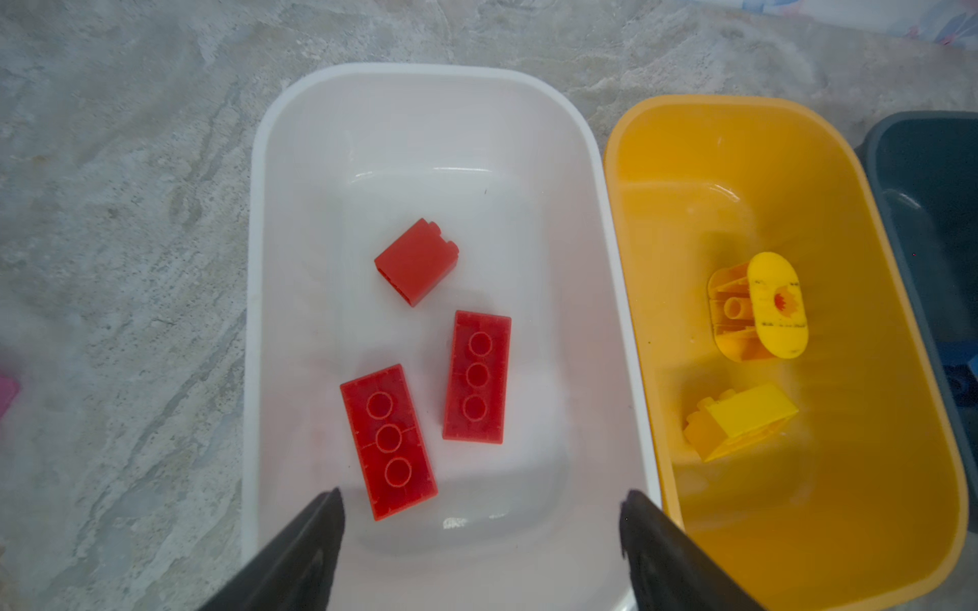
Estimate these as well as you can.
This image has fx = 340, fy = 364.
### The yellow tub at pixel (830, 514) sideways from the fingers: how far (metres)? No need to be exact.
0.21 right

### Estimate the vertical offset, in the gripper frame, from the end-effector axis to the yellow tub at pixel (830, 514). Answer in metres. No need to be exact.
0.10 down

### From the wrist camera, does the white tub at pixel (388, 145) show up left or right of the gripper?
left

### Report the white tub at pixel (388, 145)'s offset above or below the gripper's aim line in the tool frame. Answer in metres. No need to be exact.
0.08 up

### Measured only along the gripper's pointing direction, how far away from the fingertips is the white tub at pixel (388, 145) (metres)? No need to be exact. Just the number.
0.17

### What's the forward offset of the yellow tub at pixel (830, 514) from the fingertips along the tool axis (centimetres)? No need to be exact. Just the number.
7

